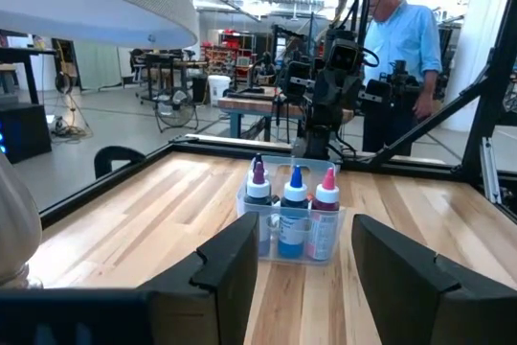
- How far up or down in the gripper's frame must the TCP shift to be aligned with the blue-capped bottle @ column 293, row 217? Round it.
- Down: 0.11 m
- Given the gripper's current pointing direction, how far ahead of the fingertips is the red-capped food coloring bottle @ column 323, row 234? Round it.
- 0.22 m
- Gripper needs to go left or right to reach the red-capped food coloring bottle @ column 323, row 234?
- Right
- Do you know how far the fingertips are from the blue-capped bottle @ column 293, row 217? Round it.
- 0.25 m
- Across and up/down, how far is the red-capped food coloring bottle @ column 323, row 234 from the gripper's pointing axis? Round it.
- Right: 0.04 m / down: 0.13 m
